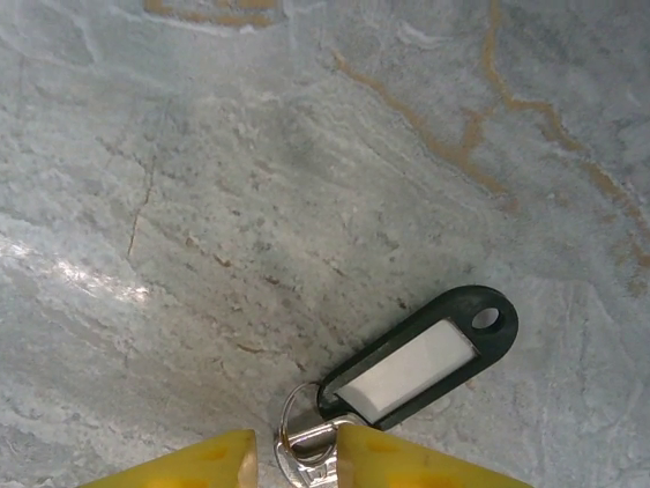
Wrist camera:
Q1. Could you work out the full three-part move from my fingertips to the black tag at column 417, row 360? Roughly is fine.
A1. right by 3cm; up by 1cm; forward by 1cm

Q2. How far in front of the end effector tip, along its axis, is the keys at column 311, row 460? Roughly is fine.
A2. 1cm

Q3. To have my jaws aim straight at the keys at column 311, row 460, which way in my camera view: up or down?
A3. down

